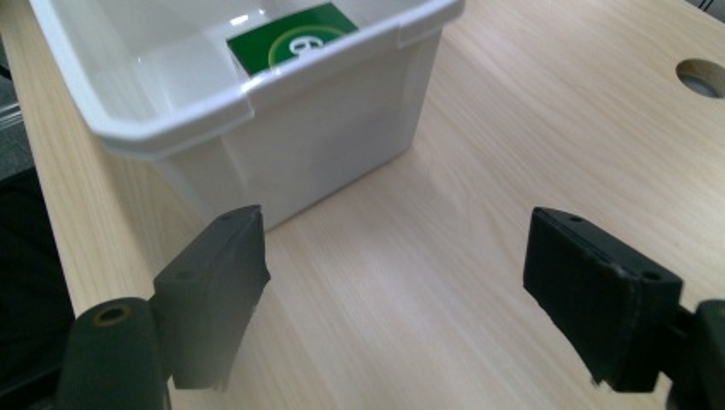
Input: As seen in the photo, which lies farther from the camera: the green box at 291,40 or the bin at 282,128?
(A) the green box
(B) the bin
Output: A
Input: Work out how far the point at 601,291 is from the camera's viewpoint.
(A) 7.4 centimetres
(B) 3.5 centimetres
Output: A
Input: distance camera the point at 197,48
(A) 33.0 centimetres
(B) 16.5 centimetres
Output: A
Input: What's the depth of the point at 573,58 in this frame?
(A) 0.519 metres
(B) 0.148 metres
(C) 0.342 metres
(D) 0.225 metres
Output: C
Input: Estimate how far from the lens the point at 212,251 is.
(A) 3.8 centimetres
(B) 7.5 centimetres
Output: B
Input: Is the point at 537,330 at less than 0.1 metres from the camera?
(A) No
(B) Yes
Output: A
